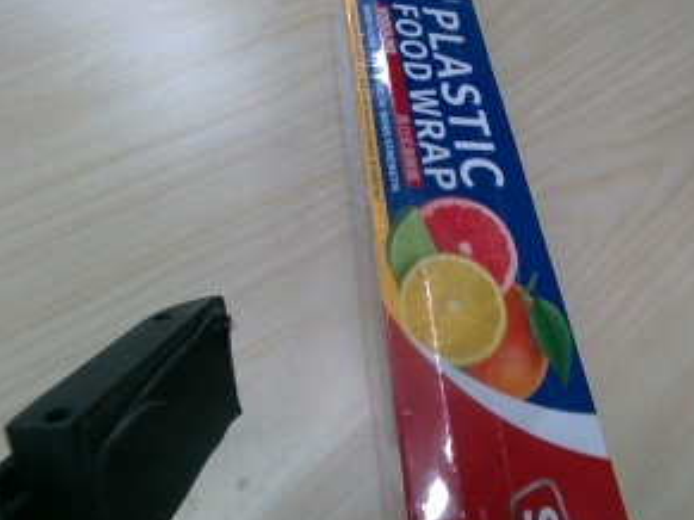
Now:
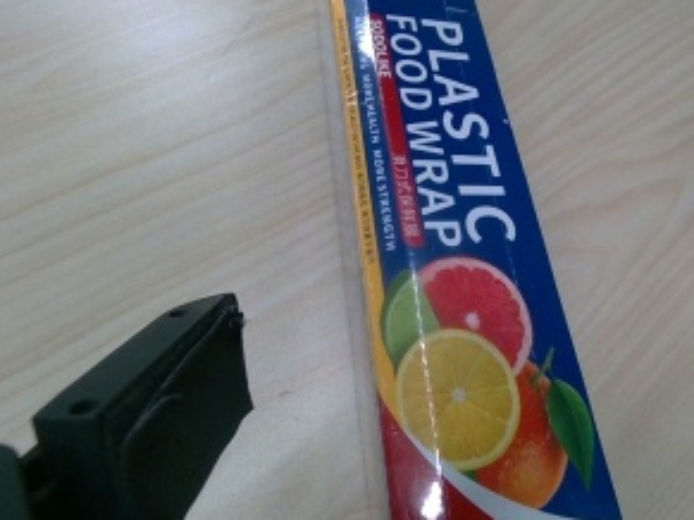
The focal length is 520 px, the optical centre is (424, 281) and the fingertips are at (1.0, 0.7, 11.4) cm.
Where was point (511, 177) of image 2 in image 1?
[500, 136]
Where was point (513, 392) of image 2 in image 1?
[501, 306]
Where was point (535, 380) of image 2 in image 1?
[520, 298]
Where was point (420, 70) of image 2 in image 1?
[422, 48]
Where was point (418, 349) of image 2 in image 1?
[418, 269]
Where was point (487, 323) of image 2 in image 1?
[478, 250]
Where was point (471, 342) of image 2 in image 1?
[464, 264]
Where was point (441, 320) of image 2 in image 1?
[438, 247]
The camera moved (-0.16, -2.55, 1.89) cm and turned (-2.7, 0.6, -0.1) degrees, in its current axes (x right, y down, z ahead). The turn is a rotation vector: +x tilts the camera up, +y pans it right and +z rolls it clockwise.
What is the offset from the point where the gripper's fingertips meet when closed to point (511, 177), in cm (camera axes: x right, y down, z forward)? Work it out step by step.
Match in image 1: (500, 136)
Lens distortion: small
Corrected for the turn = (500, 136) rotated by (2.7, -0.6, 0.1) degrees = (496, 110)
Parallax in y = 110 - 177 = -67 px
Pixels from centre = 110 - 281 = -171 px
Depth = (focal length · move down - pixels from centre · move ahead) / parallax = (520 · (-2.55) - (-171) · 1.89) / (-67) = (-1326 - (-323.19)) / (-67) = -1002.81 / (-67) = 15.0 cm
Right of the camera = (x - centre x) · depth / focal length = (511 - 424) · 15.0 / 520 = 2.5 cm
Down from the camera = (y - centre y) · depth / focal length = (177 - 281) · 15.0 / 520 = -3.0 cm
From the fingertips = (right, down, depth) - fingertips = (2.5, -3.0, 15.0) - (1.0, 0.7, 11.4) = (1.5, -3.7, 3.6) cm
Would the fingertips close on that exact spot? no
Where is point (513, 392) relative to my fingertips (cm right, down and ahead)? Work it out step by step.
Match in image 1: (501, 306)
Lens distortion: small
Corrected for the turn = (501, 306) rotated by (2.7, -0.6, 0.1) degrees = (495, 282)
Parallax in y = 282 - 392 = -110 px
Pixels from centre = 282 - 281 = 1 px
Depth = (focal length · move down - pixels from centre · move ahead) / parallax = (520 · (-2.55) - 1 · 1.89) / (-110) = (-1326 - 1.89) / (-110) = -1327.89 / (-110) = 12.1 cm
Right of the camera = (x - centre x) · depth / focal length = (513 - 424) · 12.1 / 520 = 2.1 cm
Down from the camera = (y - centre y) · depth / focal length = (392 - 281) · 12.1 / 520 = 2.6 cm
From the fingertips = (right, down, depth) - fingertips = (2.1, 2.6, 12.1) - (1.0, 0.7, 11.4) = (1.1, 1.9, 0.7) cm
Would the fingertips close on that exact spot? no
